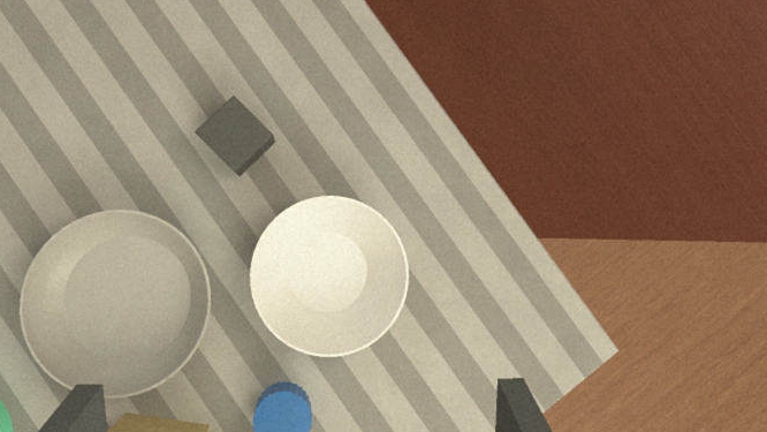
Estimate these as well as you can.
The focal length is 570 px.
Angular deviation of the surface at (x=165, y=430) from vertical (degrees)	0°
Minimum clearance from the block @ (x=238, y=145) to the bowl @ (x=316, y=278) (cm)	5 cm
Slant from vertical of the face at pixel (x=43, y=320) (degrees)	37°
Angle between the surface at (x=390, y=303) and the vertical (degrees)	31°
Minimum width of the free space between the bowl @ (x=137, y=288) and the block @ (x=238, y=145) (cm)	6 cm
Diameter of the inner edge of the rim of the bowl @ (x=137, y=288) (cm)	13 cm
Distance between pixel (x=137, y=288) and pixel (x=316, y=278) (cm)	14 cm
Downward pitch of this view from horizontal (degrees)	82°
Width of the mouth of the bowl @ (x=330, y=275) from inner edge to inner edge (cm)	11 cm
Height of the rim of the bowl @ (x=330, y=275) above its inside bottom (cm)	4 cm
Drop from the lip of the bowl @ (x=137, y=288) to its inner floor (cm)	3 cm
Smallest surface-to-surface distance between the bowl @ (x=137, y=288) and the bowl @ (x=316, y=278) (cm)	3 cm
